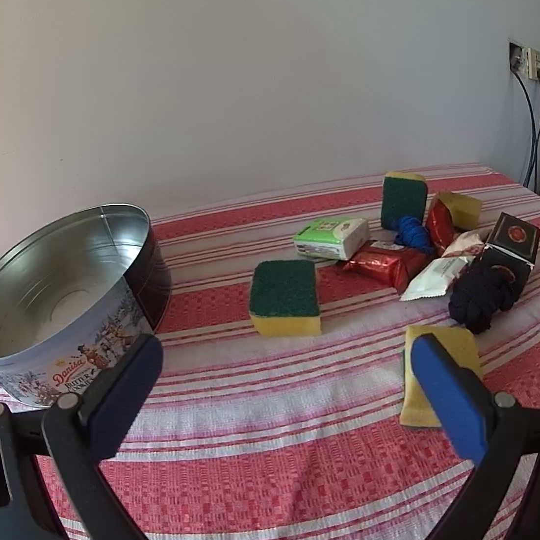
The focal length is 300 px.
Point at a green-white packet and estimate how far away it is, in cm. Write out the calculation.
Pixel: (331, 237)
Opposite edges: (293, 239), (368, 239)
Apparent size = 368 - 293 = 75 px
Real size: about 7.9 cm
Distance from the camera = focal length * real size / apparent size = 300 * 7.9 / 75 = 31.6 cm
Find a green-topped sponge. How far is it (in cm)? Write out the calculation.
Pixel: (285, 298)
Opposite edges: (249, 300), (316, 297)
Apparent size = sqrt((316 - 249)^2 + (300 - 297)^2) = 67 px
Real size: about 5.3 cm
Distance from the camera = focal length * real size / apparent size = 300 * 5.3 / 67 = 23.7 cm
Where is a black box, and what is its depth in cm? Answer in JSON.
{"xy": [513, 246], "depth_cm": 23.2}
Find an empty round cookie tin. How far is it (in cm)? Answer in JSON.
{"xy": [64, 302], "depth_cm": 28.2}
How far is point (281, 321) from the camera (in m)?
0.227
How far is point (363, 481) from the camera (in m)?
0.136
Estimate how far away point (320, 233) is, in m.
0.304
